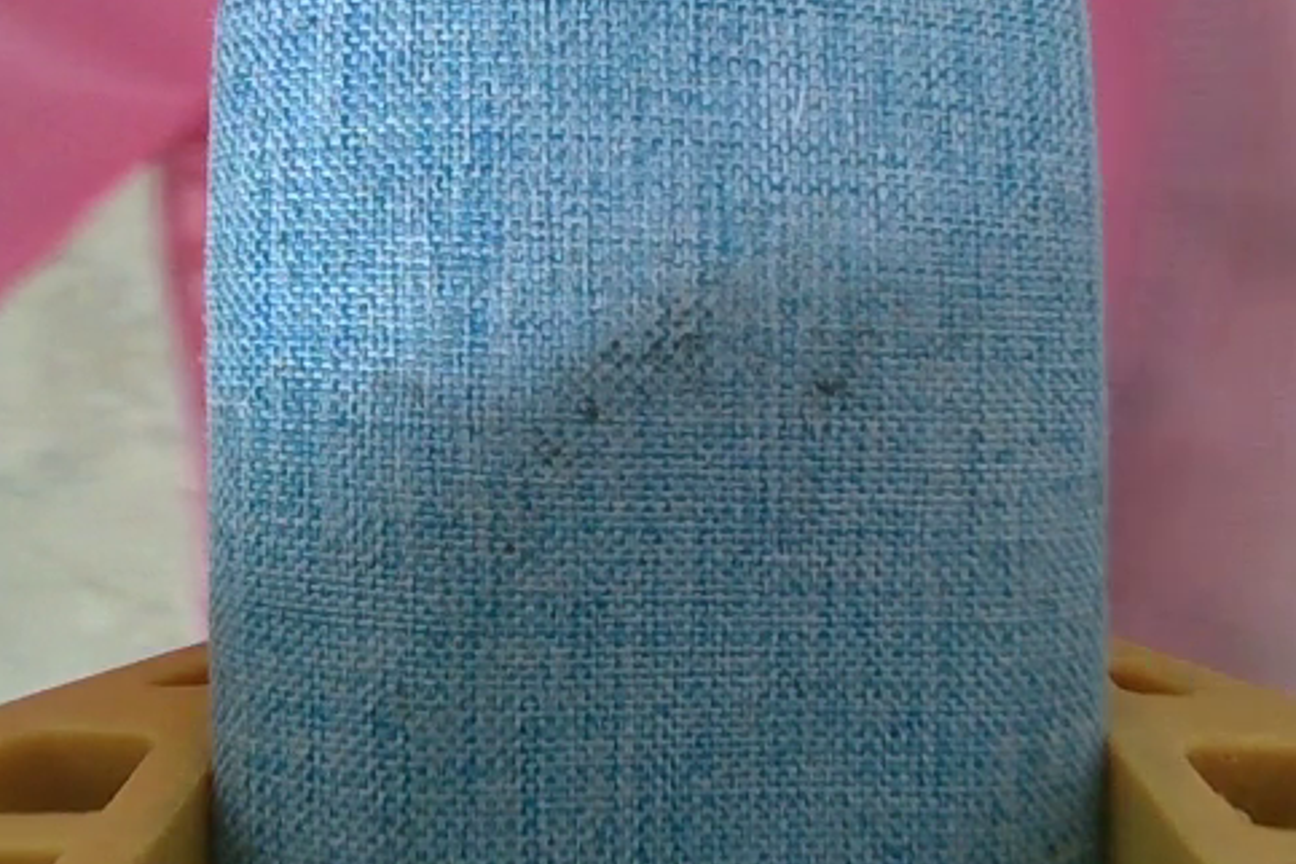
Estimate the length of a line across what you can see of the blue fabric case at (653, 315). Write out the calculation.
Actual size ≈ 5.7 cm
Opposite edges: (210, 315), (1101, 315)
Size in the image = 1101 - 210 = 891 px
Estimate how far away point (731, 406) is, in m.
0.061
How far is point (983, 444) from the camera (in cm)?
6.3
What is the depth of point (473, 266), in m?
0.061
